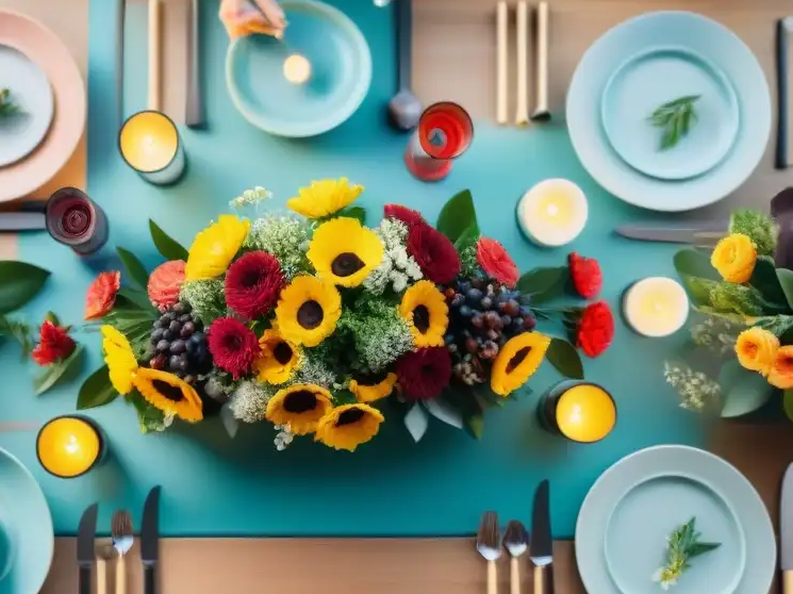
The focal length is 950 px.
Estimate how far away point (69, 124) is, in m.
1.286
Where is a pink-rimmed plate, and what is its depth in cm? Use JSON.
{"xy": [38, 157], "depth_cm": 128.3}
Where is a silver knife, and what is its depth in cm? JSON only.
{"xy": [789, 555], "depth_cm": 122.2}
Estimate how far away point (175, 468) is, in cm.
124.1
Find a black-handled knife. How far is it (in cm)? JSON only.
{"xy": [150, 562], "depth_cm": 120.2}
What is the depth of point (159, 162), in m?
1.235
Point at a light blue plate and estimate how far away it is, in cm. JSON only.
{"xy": [707, 50], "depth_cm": 130.1}
